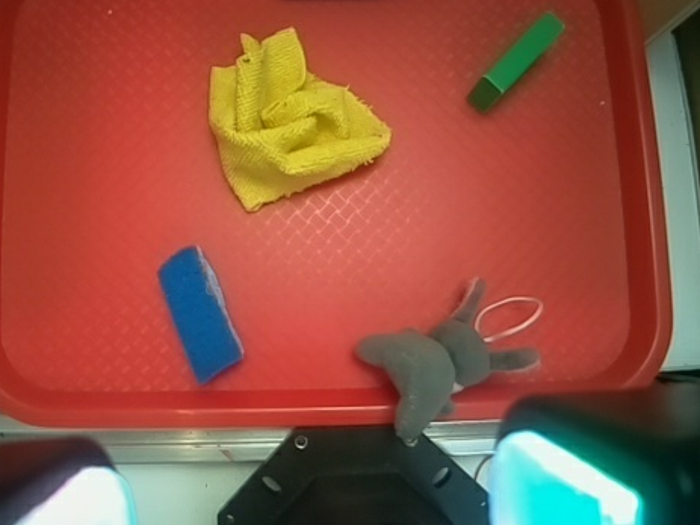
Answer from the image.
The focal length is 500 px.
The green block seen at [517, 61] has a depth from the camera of 29 cm.
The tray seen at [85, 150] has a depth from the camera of 29 cm.
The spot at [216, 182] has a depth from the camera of 29 cm.
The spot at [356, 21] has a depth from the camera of 31 cm.
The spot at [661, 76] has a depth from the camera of 33 cm.
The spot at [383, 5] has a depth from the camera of 32 cm.
